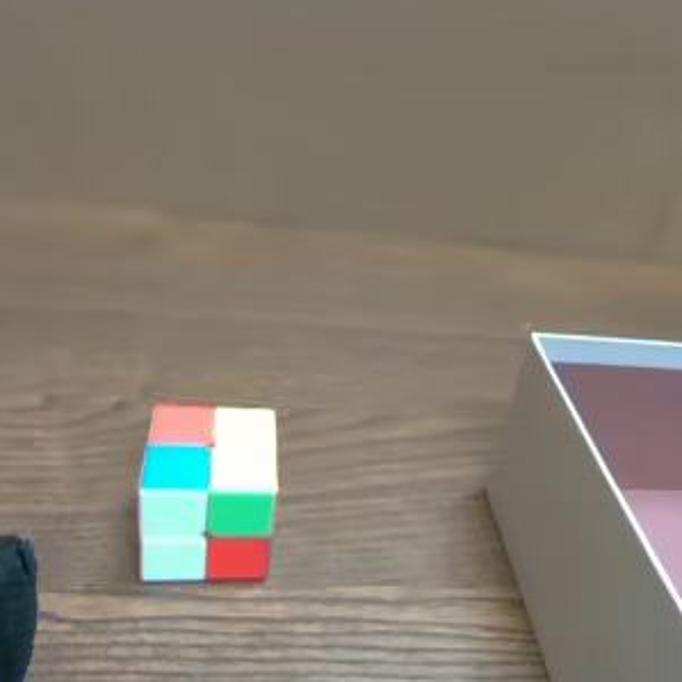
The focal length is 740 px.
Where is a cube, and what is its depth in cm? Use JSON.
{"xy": [208, 466], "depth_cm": 27.9}
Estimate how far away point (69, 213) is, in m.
0.55
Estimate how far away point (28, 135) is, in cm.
54.5
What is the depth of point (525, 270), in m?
0.61
